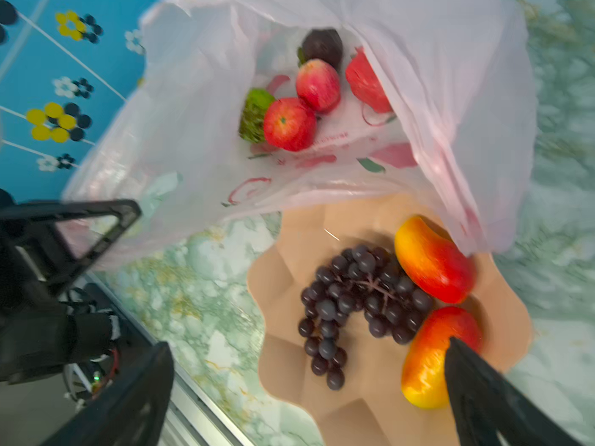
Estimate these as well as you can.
[request] How far does the TCP still need to travel forward to reach the level of the streaked red round fruit located at (316, 80), in cm?
[reply] Along the tool axis, the streaked red round fruit located at (316, 80) sits beyond the tool tip by 32.5 cm.
[request] How far does the TCP still need to travel forward to reach the level of the peach scalloped bowl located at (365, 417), in cm?
[reply] Along the tool axis, the peach scalloped bowl sits beyond the tool tip by 8.4 cm.
[request] How much lateral travel brings the tool tip in line with the peach scalloped bowl, in cm?
[reply] In the left-right direction, the peach scalloped bowl is displaced from the claw by 5.5 cm right.
[request] What is the two-direction offset between the gripper axis and the streaked red round fruit located at (316, 80), in cm?
[reply] To aim the arm at the streaked red round fruit located at (316, 80), jog it 1.7 cm right and 4.7 cm up.
